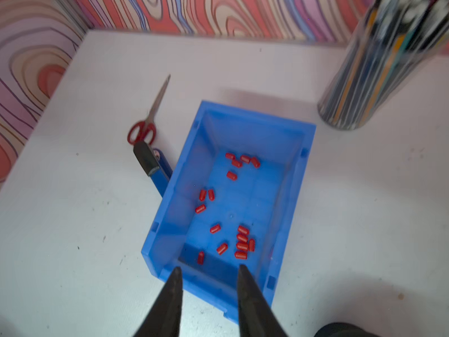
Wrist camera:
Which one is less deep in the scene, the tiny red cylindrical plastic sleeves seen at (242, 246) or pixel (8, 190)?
The tiny red cylindrical plastic sleeves seen at (242, 246)
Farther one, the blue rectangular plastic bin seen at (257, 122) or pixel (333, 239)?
Pixel (333, 239)
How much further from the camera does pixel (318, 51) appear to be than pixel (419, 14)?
0.226 m
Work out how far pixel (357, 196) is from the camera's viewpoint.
0.314 m
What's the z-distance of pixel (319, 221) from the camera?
0.310 m
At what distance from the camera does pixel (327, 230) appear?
0.305 m
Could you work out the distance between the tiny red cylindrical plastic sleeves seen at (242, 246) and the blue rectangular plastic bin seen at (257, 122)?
0.182 m
